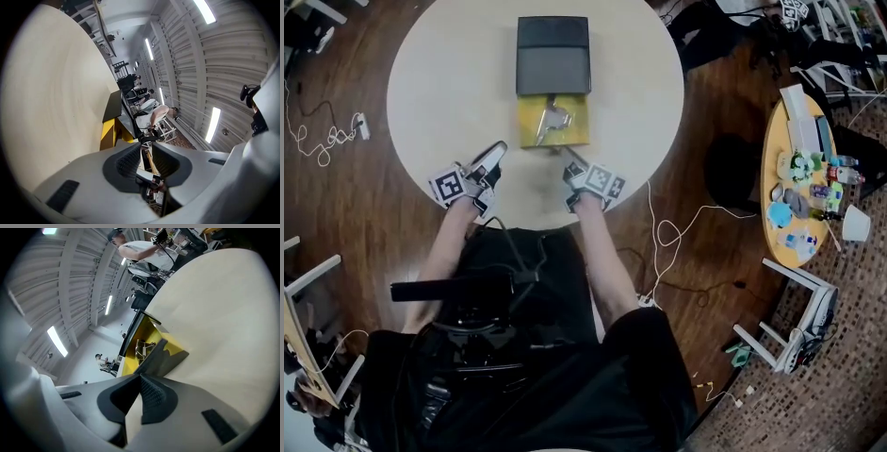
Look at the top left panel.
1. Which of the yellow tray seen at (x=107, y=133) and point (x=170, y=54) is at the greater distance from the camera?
point (x=170, y=54)
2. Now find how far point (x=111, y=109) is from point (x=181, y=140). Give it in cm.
360.5 centimetres
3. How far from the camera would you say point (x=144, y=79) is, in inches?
174.6 inches
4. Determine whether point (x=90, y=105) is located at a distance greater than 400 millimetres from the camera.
nope
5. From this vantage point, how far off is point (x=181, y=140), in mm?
2824 millimetres
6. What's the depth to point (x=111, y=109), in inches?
10.4 inches
